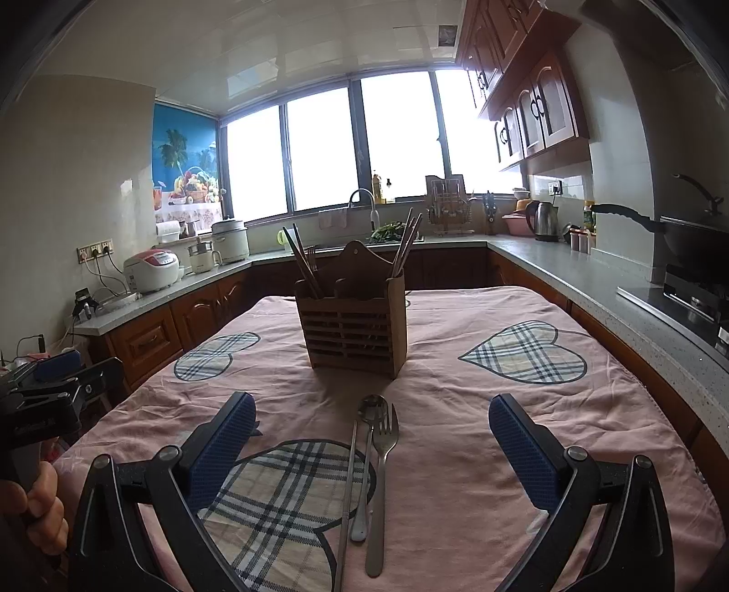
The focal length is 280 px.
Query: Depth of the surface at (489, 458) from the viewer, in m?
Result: 0.220 metres.
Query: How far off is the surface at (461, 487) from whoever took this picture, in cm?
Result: 19.9 centimetres.
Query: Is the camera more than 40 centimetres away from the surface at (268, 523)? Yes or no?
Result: No.
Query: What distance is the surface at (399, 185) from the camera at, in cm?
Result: 207.3 centimetres.
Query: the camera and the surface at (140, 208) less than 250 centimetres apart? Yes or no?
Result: Yes.
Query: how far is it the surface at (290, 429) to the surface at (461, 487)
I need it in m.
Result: 0.197 metres.
